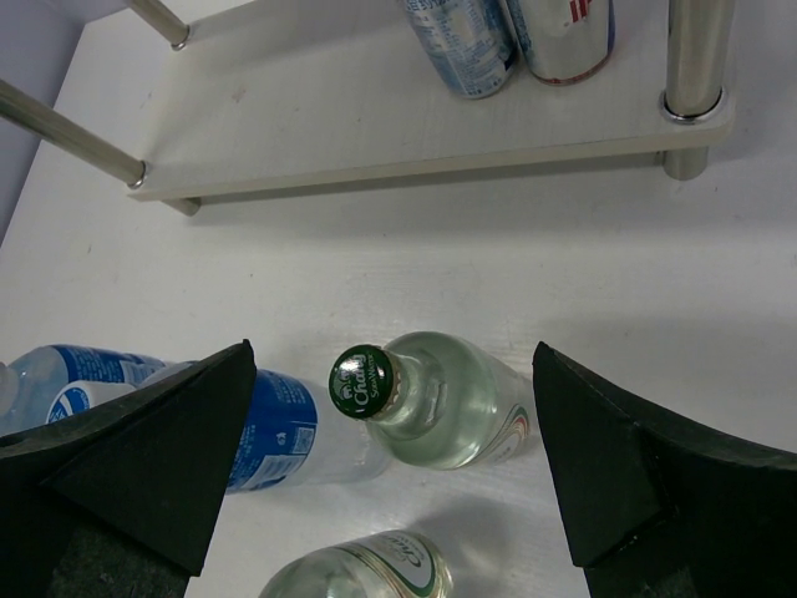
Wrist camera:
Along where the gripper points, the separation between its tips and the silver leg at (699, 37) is 13.4 centimetres.
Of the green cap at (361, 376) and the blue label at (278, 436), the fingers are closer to the green cap.
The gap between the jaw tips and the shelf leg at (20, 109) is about 40.0 centimetres.
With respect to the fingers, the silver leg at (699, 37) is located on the right.
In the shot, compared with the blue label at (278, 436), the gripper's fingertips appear higher.
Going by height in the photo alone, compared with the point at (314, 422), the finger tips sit higher.
